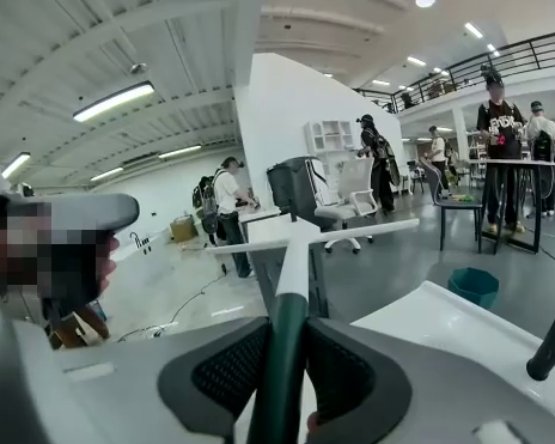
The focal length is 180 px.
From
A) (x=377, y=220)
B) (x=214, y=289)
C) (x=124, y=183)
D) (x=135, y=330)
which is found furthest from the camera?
(x=124, y=183)

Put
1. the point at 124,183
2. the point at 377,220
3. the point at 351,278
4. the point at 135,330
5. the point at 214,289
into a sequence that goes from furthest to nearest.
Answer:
1. the point at 124,183
2. the point at 377,220
3. the point at 214,289
4. the point at 135,330
5. the point at 351,278

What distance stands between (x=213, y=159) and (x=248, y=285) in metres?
4.357

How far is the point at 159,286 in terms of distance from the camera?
2353 mm

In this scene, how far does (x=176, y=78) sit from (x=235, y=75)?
2.743ft

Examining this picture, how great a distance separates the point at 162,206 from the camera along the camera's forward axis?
5077 mm

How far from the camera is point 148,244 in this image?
2970 mm

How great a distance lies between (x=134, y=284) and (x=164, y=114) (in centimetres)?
276.4

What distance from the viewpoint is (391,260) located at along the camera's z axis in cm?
130.2

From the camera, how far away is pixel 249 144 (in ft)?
8.353

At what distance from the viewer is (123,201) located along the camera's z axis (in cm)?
11.6

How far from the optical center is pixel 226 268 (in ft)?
8.414

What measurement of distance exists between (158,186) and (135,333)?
4.738 m

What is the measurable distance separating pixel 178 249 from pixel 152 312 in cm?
272.3

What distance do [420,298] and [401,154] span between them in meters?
5.072

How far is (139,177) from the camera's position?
4731mm

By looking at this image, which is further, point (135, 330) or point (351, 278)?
point (135, 330)

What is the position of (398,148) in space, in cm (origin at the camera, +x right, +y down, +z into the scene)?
(312.6, -192.9, 391.7)

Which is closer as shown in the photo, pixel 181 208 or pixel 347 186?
pixel 347 186

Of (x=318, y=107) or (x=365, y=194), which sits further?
(x=318, y=107)

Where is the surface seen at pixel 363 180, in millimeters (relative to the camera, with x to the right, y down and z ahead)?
(804, -402, 1570)

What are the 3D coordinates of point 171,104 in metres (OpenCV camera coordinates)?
(-1.807, -1.983, 2.516)

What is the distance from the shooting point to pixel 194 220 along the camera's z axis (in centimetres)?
560.6
